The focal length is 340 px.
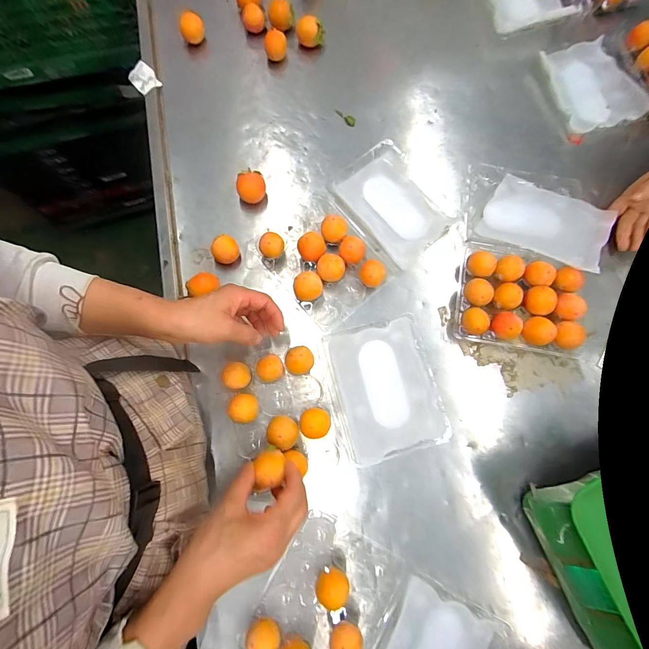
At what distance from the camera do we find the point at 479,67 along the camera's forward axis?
0.627 m

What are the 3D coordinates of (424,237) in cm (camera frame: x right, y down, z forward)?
(16.4, -14.2, 55.4)

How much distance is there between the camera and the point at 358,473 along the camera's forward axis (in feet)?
1.585

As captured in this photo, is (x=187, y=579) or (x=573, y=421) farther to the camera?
(x=573, y=421)

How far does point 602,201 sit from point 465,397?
0.412m

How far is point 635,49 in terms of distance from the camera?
611mm

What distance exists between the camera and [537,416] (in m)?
0.511

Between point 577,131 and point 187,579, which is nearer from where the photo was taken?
point 187,579

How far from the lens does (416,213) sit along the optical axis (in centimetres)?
56.9

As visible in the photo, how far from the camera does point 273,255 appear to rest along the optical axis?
52.4cm

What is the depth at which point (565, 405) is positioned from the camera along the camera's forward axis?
0.516 metres

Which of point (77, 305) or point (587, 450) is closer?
point (77, 305)

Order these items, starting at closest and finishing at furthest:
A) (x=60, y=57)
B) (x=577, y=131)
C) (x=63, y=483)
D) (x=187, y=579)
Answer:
(x=63, y=483)
(x=187, y=579)
(x=577, y=131)
(x=60, y=57)

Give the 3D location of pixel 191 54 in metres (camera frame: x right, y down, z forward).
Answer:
(-0.246, -0.499, 0.628)

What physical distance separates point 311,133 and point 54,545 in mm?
626

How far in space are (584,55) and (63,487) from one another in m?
0.962

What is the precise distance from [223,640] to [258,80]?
862 mm

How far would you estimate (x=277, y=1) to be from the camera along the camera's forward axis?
591 mm

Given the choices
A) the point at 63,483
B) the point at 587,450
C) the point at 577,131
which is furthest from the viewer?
the point at 577,131

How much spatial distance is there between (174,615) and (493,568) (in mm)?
410

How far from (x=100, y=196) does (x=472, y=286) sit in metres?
1.242

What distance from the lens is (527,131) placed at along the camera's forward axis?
1.995ft

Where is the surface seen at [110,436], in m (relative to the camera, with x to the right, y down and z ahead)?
(-0.175, 0.092, 0.278)
